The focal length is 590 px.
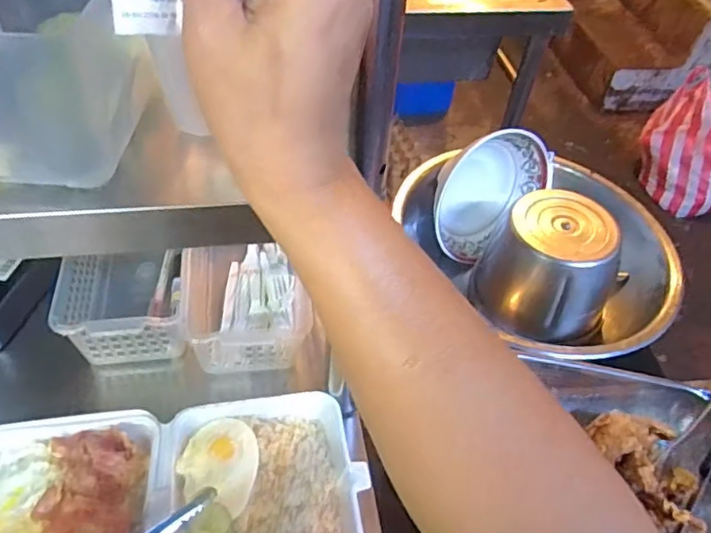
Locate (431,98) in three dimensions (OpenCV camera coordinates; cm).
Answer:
(25.9, -57.4, 202.2)

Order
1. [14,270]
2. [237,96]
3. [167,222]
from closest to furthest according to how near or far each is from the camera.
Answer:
[237,96] → [167,222] → [14,270]

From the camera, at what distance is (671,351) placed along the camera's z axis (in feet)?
5.261

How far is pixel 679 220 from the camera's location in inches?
78.05

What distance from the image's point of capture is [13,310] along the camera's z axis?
25.19 inches

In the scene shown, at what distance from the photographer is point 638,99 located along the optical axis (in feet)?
7.399

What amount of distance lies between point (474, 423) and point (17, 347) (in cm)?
59.8

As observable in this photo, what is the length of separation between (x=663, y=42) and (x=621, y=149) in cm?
47.8

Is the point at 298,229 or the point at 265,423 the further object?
the point at 265,423

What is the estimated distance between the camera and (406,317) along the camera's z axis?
0.244 meters

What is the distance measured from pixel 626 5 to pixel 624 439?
247.8 centimetres

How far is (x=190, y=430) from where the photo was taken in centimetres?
56.4

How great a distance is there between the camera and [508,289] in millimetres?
767

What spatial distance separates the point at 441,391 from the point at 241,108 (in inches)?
5.32

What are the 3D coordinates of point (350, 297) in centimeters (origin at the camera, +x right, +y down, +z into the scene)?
(-0.2, 1.3, 24.5)

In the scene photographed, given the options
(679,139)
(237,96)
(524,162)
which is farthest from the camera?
(679,139)

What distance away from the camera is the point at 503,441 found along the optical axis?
23.0 cm

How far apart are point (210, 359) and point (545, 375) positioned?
350mm

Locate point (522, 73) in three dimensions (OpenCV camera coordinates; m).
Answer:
(0.337, -0.389, 1.192)

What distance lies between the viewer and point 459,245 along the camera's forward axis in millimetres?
869

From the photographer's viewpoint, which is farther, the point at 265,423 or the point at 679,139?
the point at 679,139

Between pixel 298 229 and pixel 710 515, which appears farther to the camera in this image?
pixel 710 515

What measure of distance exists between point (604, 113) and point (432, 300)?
2364 millimetres
